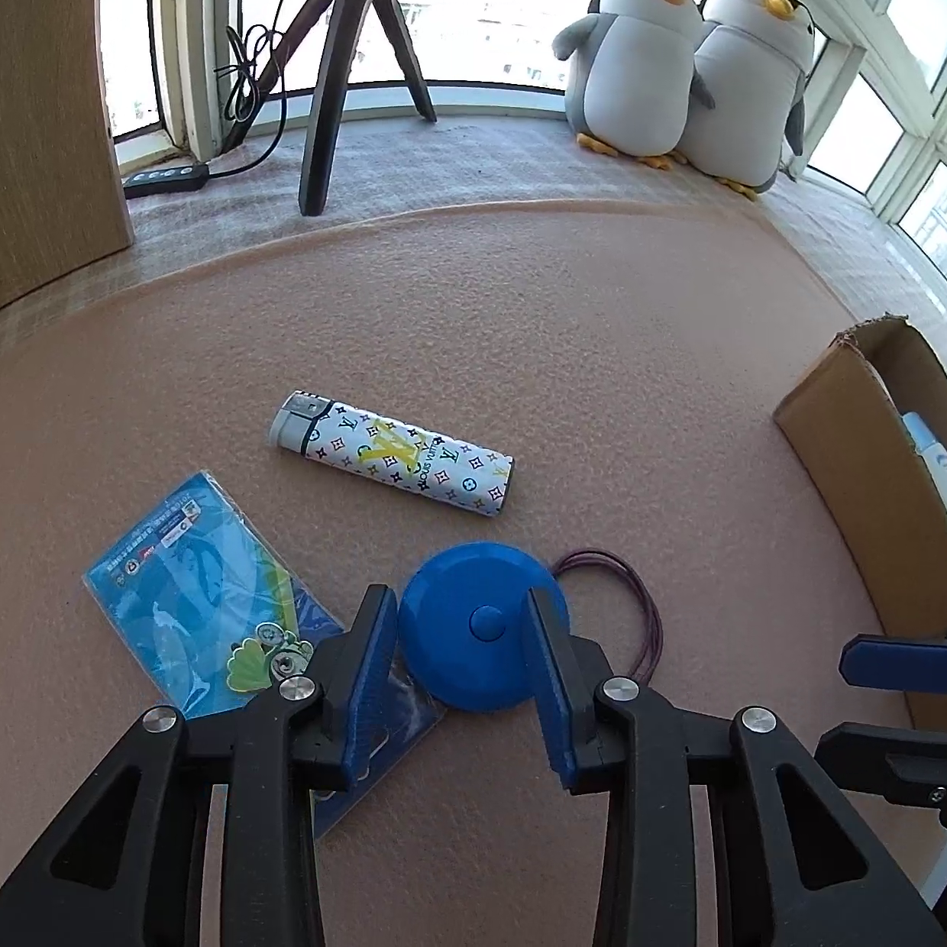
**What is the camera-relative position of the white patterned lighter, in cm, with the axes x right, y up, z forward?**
(-1.8, 0.6, 15.0)

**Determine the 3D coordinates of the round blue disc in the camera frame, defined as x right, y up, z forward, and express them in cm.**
(0.1, -3.6, 12.5)

